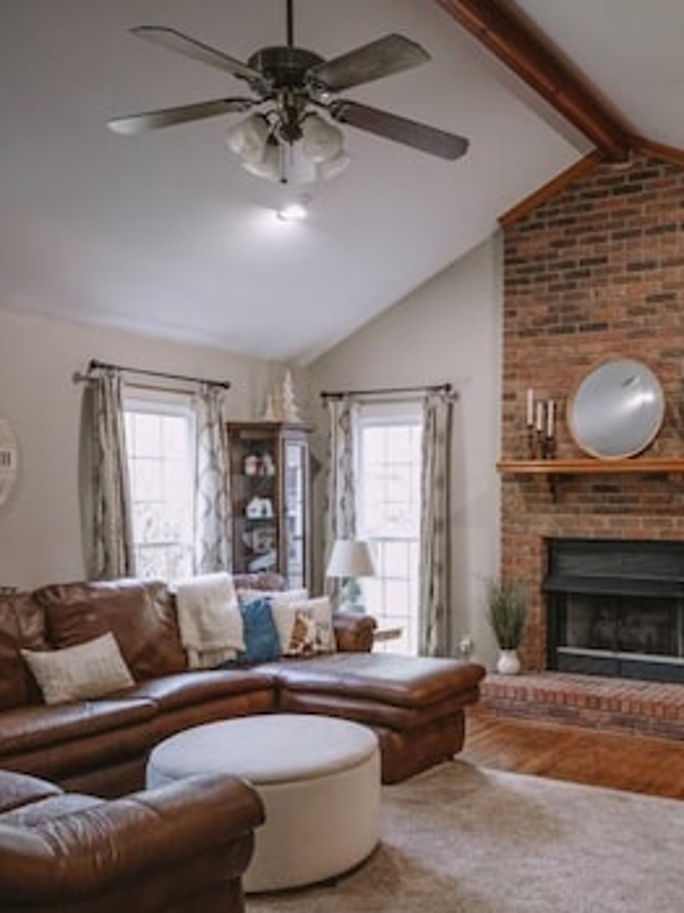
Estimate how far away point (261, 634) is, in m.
5.062
